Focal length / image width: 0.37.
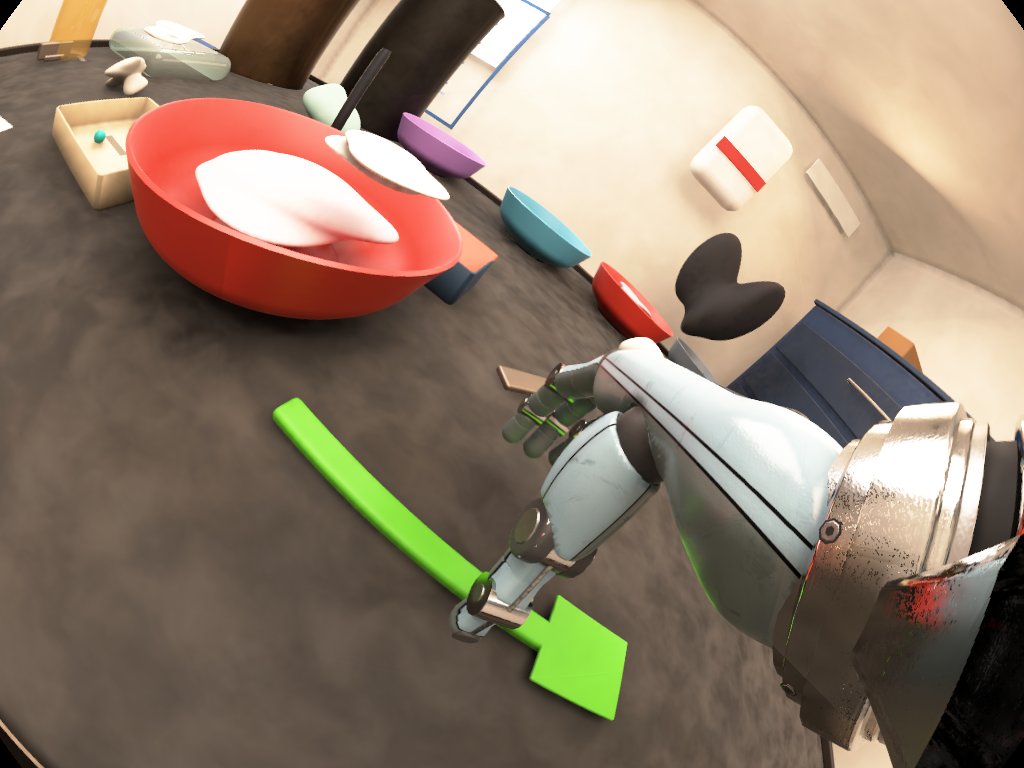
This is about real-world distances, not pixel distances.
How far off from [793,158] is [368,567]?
2824 mm

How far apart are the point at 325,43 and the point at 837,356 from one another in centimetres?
228.4

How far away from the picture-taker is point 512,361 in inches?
16.75

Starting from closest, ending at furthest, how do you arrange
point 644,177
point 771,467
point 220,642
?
1. point 771,467
2. point 220,642
3. point 644,177

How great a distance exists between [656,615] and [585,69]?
2533 mm

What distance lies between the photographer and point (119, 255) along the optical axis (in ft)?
0.495

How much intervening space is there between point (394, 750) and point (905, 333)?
2.739 meters

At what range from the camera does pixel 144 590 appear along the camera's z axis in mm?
84

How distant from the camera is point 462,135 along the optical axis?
6.575 feet

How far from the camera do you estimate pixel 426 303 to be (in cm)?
38.7

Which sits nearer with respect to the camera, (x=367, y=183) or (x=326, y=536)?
(x=326, y=536)

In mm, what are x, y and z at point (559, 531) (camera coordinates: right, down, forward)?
(15, 45, 109)

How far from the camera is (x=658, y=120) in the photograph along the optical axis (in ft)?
5.712

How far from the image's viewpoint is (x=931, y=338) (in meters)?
1.135

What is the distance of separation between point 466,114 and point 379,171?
239.5cm

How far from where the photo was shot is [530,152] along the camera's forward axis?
6.552 ft

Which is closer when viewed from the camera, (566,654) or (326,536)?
(326,536)

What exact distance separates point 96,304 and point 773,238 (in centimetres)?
280.2

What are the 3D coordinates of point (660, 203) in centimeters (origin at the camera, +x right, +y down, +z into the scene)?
(91.0, -110.6, 199.5)

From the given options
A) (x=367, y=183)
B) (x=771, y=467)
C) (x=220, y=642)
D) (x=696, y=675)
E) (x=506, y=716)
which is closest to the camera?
(x=771, y=467)

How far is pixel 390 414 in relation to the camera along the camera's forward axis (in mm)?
254

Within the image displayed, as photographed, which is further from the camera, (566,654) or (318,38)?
(318,38)

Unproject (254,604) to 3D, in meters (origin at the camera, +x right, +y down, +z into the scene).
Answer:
(-0.114, 0.098, 0.119)
